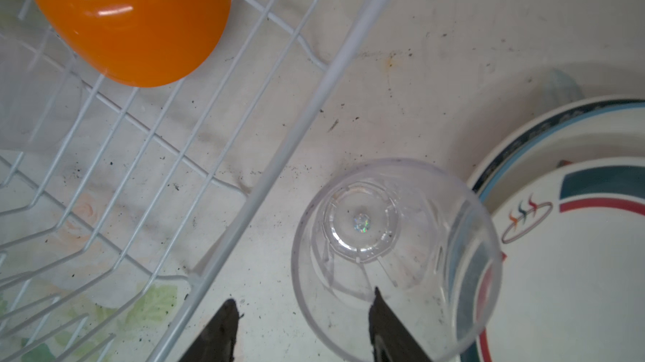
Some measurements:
Give the lateral move that would center the gripper on the stacked white plates at (582, 263). 6.7 inches right
Given the gripper's current pointing direction, how far ahead of the fingertips is the stacked white plates at (582, 263)? 1.8 inches
